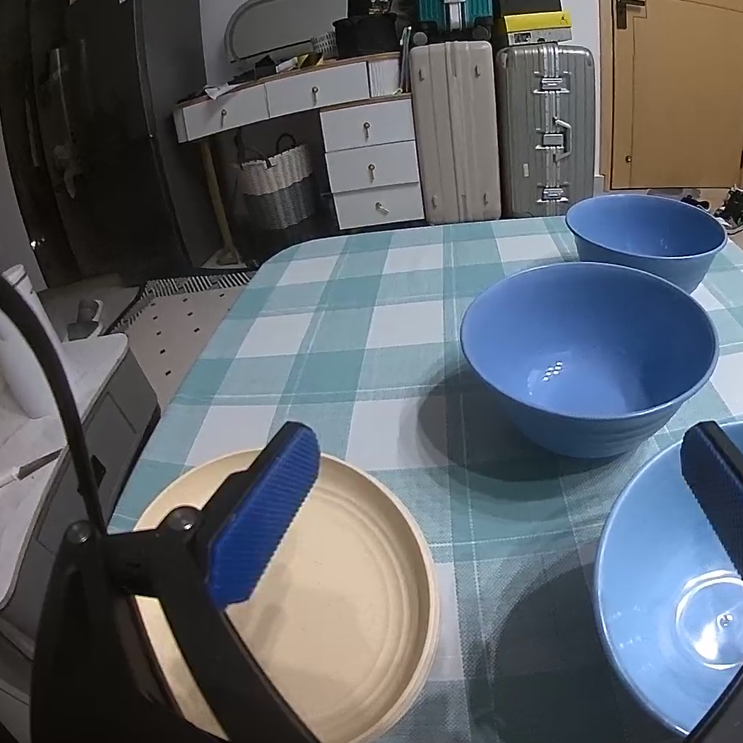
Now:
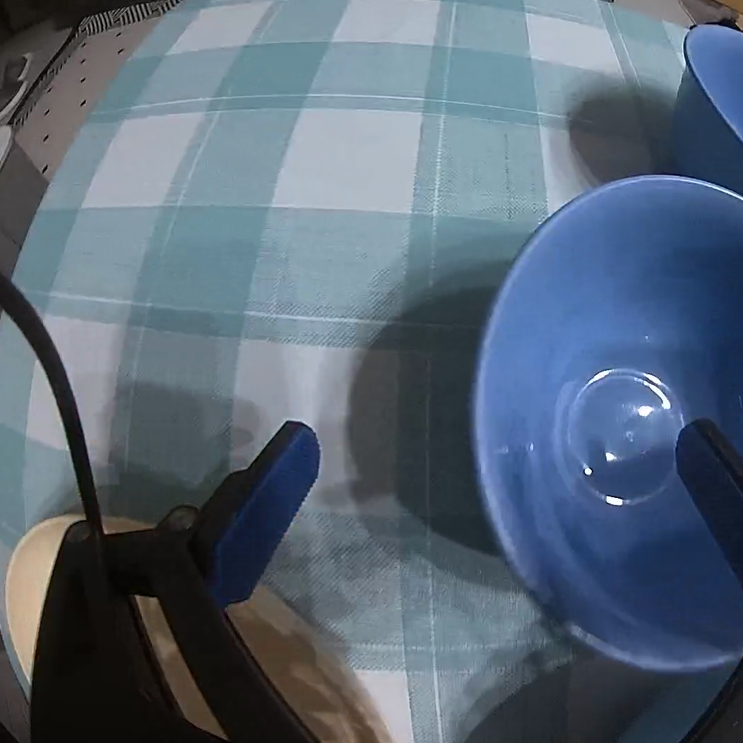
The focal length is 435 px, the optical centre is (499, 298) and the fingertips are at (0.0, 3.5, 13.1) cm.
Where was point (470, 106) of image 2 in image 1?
[469, 292]
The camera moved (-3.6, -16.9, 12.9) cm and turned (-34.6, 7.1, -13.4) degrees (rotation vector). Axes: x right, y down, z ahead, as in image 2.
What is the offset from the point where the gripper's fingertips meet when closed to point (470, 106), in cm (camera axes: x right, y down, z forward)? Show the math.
Same point in image 1: (469, 292)
Lens distortion: too large to triangulate
Depth ~ 25.7 cm
Right of the camera ~ -1.9 cm
Down from the camera ~ -12.2 cm
Offset = (right, down, depth) - fingertips = (-1.9, -12.2, 25.7) - (0.0, 3.5, 13.1) = (-1.9, -15.7, 12.6) cm
Is that point where the fingertips would close? no
